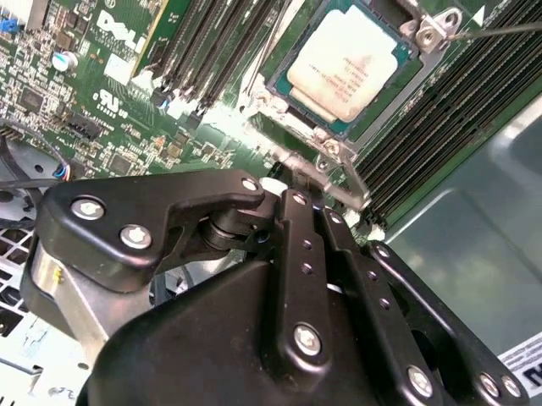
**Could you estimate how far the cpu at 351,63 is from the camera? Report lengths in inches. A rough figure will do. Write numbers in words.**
Six inches

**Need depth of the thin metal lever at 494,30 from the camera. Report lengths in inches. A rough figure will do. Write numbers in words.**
Six inches

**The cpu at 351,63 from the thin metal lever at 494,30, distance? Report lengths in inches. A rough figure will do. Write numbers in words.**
Three inches

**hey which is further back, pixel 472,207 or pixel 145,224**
Pixel 472,207

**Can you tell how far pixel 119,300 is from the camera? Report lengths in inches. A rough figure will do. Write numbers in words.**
Three inches

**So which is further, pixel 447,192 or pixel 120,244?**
Pixel 447,192

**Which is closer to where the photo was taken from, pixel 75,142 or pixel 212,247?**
Pixel 212,247

